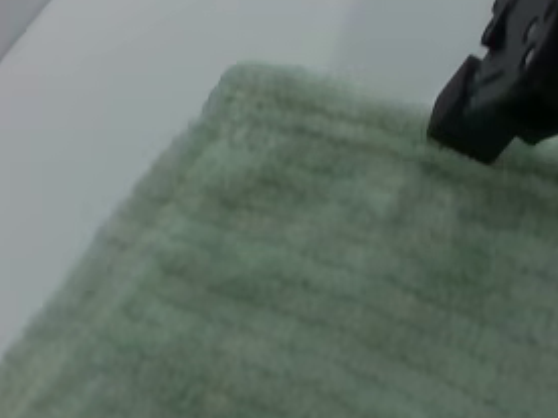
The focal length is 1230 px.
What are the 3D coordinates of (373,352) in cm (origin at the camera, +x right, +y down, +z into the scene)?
(2.4, 3.7, 31.5)

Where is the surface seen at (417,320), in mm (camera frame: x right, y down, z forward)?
(36, 29, 317)

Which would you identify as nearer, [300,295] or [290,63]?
[300,295]

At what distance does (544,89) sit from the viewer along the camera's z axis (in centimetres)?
26.5

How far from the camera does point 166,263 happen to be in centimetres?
35.0

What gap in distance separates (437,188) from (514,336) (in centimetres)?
5.1

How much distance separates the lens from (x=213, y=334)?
33.2cm

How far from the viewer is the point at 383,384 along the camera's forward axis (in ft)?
1.015

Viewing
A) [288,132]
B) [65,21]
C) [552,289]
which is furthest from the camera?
[65,21]

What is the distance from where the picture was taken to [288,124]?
364 millimetres

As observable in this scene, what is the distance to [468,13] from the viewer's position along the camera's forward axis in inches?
14.85

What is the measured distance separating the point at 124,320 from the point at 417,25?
12.7 centimetres

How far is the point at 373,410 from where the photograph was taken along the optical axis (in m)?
0.306

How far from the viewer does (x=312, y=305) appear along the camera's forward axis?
32.8cm

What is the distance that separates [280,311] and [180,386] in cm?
3.3

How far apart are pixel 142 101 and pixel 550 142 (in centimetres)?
13.5

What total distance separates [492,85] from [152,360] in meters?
0.116

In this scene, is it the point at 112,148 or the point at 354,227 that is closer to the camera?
the point at 354,227

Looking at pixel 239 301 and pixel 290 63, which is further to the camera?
pixel 290 63

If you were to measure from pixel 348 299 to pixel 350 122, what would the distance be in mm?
58

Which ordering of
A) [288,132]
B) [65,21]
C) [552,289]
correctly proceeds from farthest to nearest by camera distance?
1. [65,21]
2. [288,132]
3. [552,289]

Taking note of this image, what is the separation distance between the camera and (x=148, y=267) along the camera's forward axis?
0.351 m

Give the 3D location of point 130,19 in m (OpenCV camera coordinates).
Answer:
(-0.051, -0.064, 0.423)
